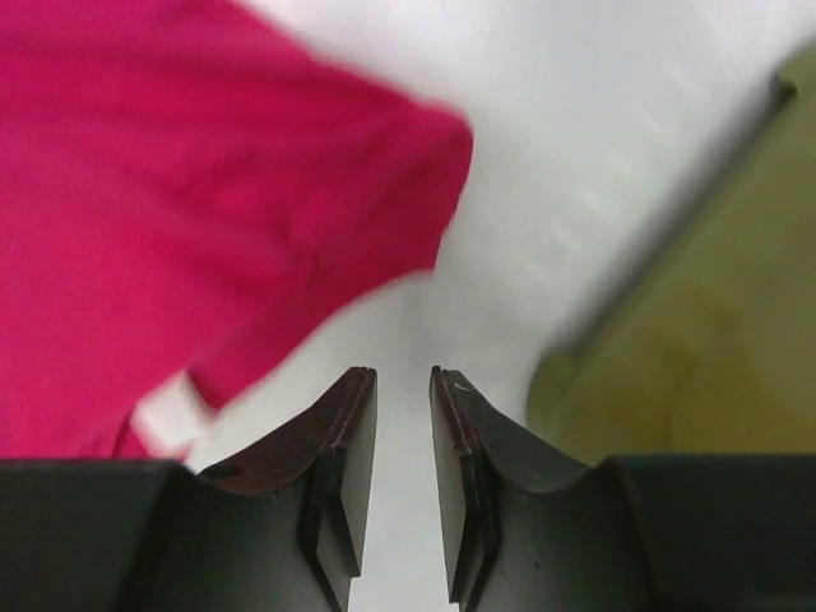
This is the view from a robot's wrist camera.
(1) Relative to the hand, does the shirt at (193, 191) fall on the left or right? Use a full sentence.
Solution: With the gripper as reference, the shirt at (193, 191) sits to the left.
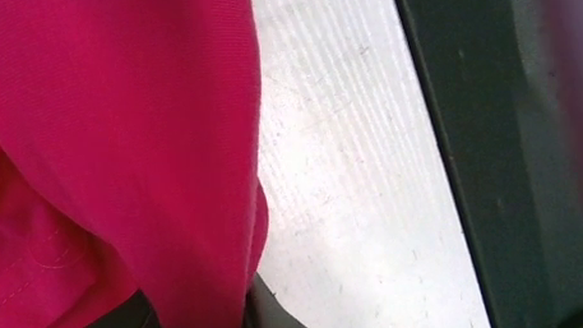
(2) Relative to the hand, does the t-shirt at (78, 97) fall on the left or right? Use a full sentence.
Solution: With the gripper as reference, the t-shirt at (78, 97) sits to the left.
